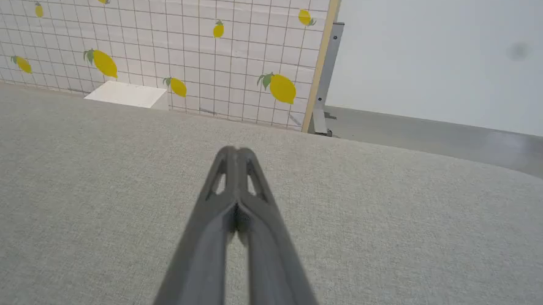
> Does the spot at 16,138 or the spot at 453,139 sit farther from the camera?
the spot at 453,139
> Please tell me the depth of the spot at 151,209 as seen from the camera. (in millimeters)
about 274 millimeters
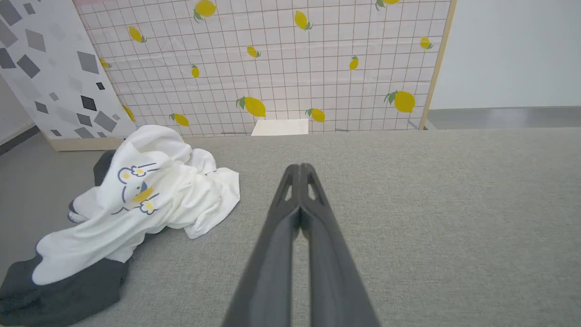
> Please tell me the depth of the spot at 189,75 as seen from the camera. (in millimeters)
about 862 millimeters
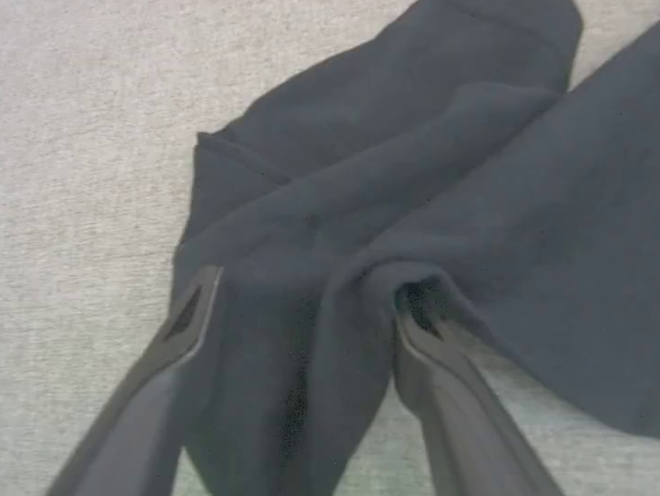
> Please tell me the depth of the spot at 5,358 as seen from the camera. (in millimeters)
about 151 millimeters
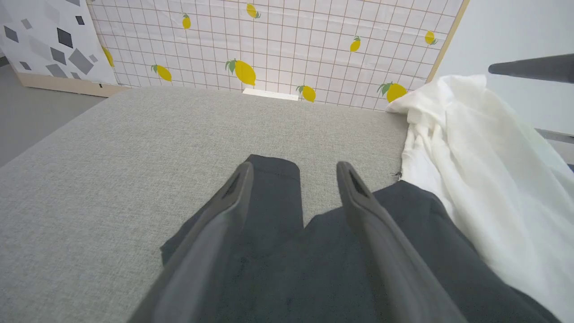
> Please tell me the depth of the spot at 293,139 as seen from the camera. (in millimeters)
about 269 millimeters
